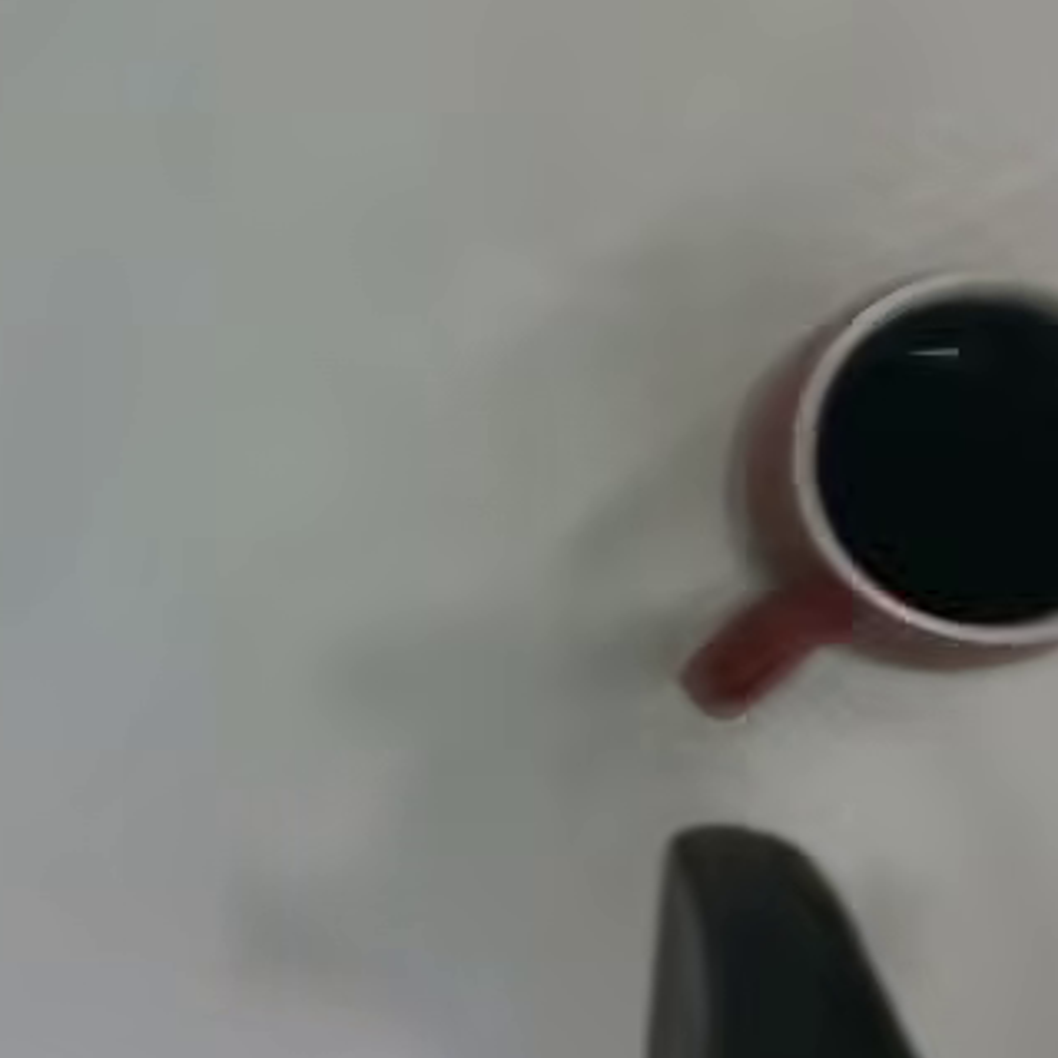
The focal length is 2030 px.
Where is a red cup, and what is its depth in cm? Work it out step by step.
Location: (824, 598)
Edge pixels: (877, 297), (951, 665)
Apparent size = sqrt((951 - 877)**2 + (665 - 297)**2) = 375 px
Real size ~ 8.3 cm
Distance from the camera = focal length * real size / apparent size = 2030 * 8.3 / 375 = 44.9 cm
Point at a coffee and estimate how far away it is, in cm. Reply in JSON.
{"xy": [986, 469], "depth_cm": 48.3}
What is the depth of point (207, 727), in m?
0.566
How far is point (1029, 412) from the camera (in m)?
0.472
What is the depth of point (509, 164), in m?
0.560
